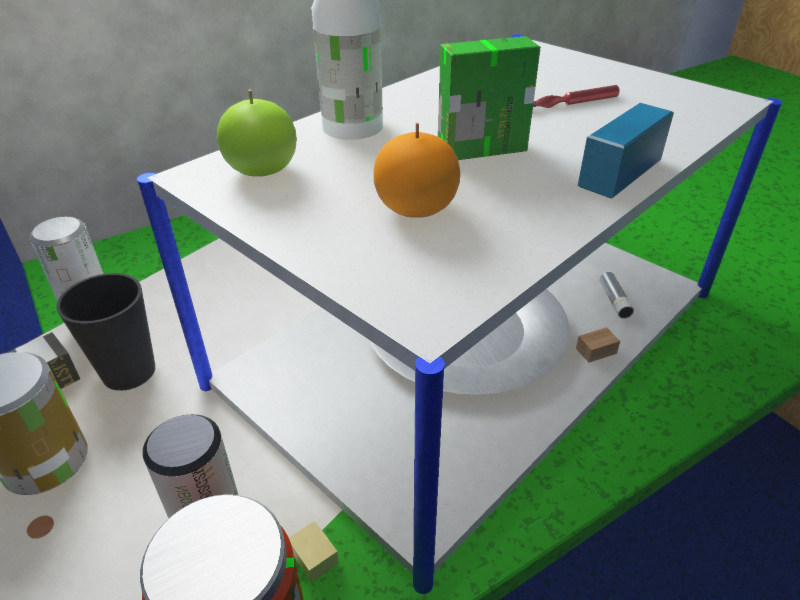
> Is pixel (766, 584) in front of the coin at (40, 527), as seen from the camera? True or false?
false
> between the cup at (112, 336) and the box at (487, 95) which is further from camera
cup
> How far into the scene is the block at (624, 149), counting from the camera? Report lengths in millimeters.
450
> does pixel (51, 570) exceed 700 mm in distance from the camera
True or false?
false
